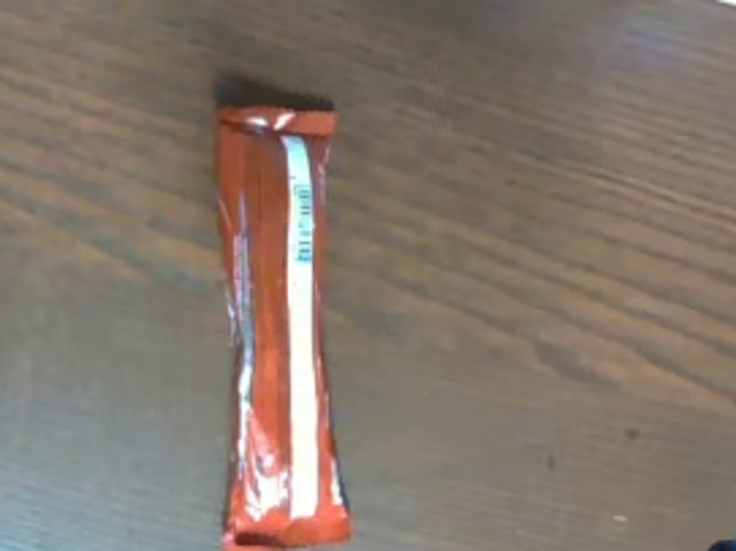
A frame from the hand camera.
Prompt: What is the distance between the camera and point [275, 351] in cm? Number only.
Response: 33.6

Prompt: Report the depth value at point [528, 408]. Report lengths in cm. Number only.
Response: 38.2

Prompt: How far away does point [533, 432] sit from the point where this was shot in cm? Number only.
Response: 38.2

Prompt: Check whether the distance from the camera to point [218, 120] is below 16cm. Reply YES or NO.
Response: NO

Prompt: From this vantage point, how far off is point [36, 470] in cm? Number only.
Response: 33.4

